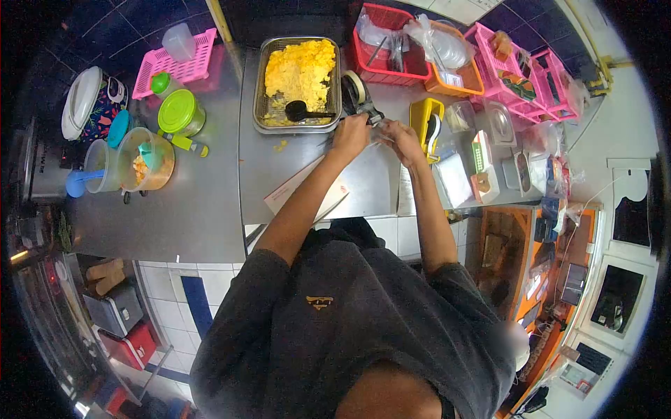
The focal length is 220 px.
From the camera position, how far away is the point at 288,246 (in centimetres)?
37.4

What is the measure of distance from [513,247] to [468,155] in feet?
3.535

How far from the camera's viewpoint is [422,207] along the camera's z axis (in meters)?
0.439

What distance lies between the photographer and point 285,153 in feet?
1.957

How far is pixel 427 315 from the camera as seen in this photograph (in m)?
0.241

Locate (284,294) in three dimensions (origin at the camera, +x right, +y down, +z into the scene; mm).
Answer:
(-70, 116, 270)

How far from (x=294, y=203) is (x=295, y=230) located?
0.051 meters

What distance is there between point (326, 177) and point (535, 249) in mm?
1210

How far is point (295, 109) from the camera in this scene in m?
0.489

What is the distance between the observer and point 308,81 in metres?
0.495

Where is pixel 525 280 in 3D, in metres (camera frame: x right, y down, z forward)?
(1.058, 0.407, 0.801)

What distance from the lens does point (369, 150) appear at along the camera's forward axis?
599 mm

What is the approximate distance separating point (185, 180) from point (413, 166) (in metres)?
0.595

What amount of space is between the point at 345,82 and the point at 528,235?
1155mm

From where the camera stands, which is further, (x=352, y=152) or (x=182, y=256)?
(x=182, y=256)

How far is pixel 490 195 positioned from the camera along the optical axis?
2.099 ft

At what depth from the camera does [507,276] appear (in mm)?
1220

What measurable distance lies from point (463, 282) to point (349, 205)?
34.7 centimetres

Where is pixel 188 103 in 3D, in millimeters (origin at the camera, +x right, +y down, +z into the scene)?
(-351, -250, 377)
